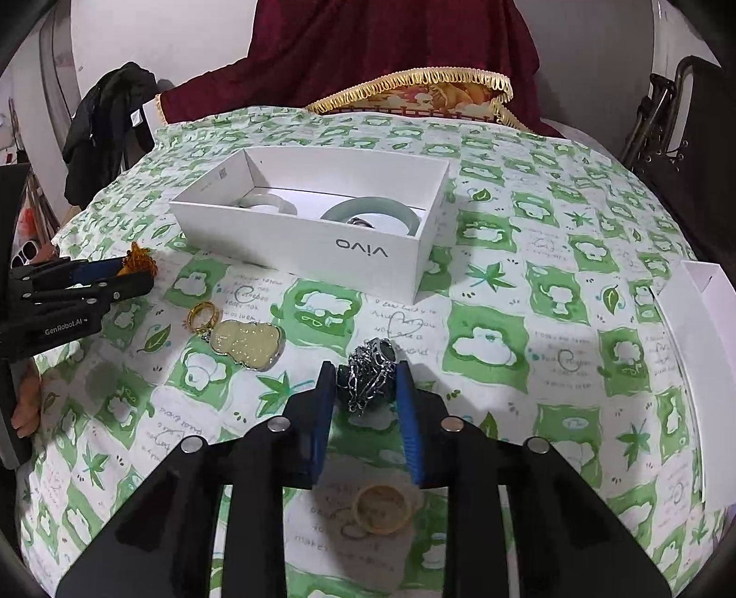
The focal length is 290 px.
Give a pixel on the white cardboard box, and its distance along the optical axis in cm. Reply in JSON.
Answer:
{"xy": [367, 254], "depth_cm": 13.7}

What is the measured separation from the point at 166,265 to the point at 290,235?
12.6 centimetres

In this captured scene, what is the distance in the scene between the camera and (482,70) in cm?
29.8

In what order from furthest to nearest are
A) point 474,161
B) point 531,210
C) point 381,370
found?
1. point 474,161
2. point 531,210
3. point 381,370

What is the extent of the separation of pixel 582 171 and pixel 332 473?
426 mm

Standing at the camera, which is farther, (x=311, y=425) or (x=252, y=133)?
(x=252, y=133)

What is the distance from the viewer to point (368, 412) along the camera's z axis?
0.117 m

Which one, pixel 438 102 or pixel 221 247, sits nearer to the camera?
pixel 221 247

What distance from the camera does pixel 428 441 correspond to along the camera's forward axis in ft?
0.228

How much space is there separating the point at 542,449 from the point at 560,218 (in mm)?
216

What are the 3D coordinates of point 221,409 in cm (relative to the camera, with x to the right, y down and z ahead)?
(-7.0, 5.3, 11.7)

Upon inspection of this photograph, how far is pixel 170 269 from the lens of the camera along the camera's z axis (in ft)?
0.602

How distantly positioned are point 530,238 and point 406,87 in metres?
0.358

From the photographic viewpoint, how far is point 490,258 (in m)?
0.173

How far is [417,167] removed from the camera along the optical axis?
0.605 ft

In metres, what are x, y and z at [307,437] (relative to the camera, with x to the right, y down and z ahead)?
(-0.017, 0.038, 0.071)

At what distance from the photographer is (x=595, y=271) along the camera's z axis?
0.524 ft

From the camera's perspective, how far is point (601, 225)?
0.196 m
